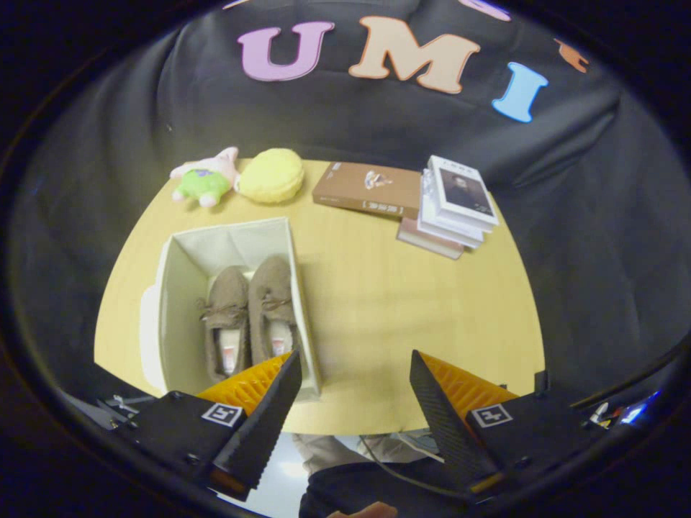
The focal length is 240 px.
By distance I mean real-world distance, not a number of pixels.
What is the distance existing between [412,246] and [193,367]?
0.531m

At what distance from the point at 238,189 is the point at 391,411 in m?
0.671

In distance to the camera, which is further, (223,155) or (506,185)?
(506,185)

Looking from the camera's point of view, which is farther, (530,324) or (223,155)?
(223,155)

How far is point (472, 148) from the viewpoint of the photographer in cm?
70.1

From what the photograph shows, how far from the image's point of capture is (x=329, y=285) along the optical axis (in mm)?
465

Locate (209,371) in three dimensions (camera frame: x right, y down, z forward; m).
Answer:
(-0.231, 0.208, 0.301)

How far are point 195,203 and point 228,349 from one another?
0.491 metres

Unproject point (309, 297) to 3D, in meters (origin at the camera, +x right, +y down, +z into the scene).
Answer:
(-0.070, 0.085, 0.448)

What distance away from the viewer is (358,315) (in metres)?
0.434

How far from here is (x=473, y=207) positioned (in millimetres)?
497

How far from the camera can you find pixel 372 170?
0.604 metres

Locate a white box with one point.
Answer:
(176, 288)

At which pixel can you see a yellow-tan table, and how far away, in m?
(389,302), 0.454 m

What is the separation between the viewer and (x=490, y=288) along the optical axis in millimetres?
489

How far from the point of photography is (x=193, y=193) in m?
0.491

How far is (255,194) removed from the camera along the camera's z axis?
1.686 feet

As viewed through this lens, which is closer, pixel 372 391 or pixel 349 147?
pixel 372 391

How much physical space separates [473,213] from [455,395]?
0.510 m
